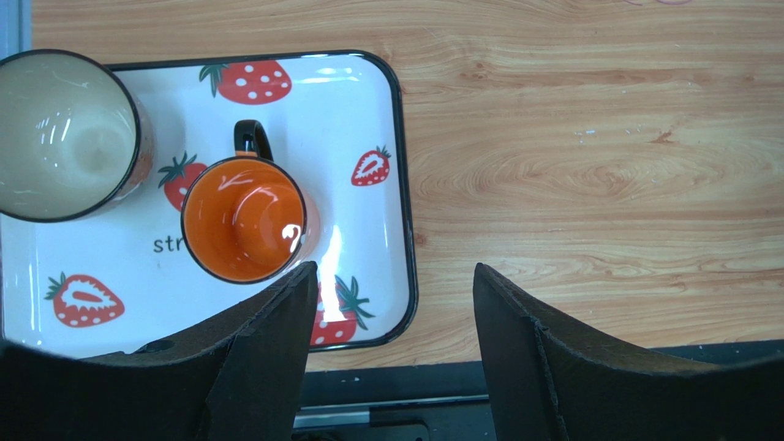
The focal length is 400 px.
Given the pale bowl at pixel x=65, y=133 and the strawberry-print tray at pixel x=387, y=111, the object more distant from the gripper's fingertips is the pale bowl.
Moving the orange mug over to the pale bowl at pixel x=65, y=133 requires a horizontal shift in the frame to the left.
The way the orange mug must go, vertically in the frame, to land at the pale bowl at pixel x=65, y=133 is up.
